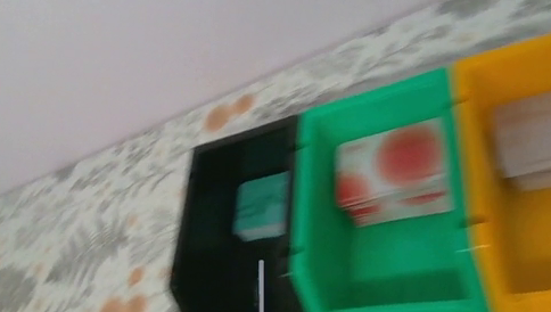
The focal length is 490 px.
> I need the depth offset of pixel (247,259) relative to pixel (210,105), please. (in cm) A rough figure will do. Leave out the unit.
-17
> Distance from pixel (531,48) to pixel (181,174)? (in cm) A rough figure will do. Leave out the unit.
39
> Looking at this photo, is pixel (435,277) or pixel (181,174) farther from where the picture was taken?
pixel (181,174)
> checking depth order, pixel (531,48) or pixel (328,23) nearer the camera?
pixel (531,48)
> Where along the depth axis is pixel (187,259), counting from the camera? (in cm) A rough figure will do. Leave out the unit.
42
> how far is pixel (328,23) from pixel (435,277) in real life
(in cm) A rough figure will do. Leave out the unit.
29
